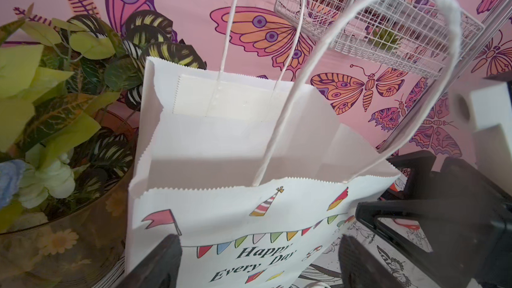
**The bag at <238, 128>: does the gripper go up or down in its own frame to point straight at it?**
down

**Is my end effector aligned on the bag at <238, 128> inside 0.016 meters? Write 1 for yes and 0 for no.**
0

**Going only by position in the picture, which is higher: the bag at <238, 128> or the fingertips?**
the bag at <238, 128>

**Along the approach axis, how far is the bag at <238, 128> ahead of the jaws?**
around 15 centimeters

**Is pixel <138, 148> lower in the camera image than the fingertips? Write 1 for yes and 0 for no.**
0

